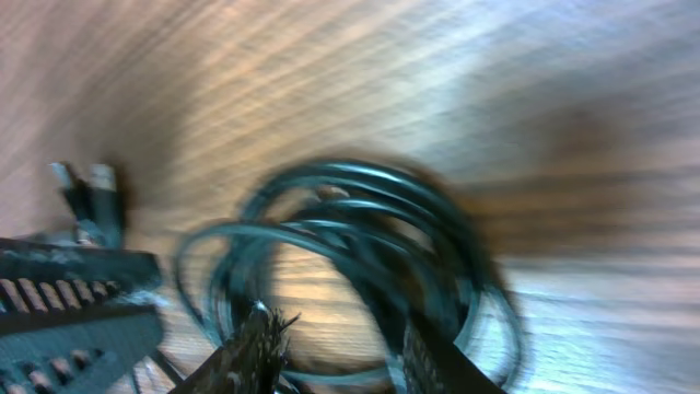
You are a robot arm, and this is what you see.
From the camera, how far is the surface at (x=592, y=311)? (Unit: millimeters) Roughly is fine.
100
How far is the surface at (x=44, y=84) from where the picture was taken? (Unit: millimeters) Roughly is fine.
195
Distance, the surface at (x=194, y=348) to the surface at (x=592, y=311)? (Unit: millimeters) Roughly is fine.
184
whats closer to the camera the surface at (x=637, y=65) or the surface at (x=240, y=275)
surface at (x=637, y=65)
